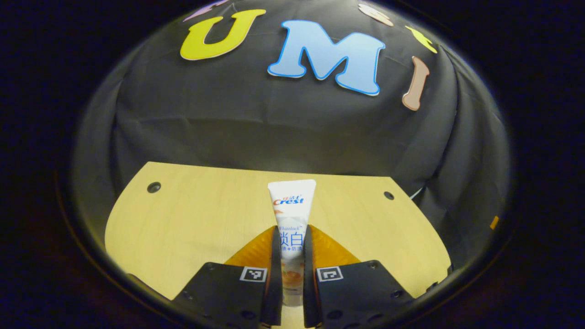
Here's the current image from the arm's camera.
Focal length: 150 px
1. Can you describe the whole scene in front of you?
A light wooden tabletop with dark round holes near its far corners stands in front of a dark cloth backdrop. Colourful letters, including a yellow U and a blue M, are on the cloth. In the foreground, a white Crest toothpaste tube stands between the two fingers of my gripper, which carry black-and-white square markers.
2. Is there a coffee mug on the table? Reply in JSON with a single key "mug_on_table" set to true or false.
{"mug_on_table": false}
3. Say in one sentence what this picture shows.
My gripper is at a white tube of Crest toothpaste over a light wooden table, with a dark cloth and colourful letters behind it.
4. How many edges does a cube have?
A cube has 12 edges.
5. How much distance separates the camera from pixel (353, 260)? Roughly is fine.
About 3 in
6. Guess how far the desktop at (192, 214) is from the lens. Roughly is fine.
About 11 in
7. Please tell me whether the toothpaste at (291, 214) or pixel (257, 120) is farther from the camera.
Pixel (257, 120)
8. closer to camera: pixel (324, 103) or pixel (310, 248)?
Pixel (310, 248)
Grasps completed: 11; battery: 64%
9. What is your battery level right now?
My battery is at 64%.
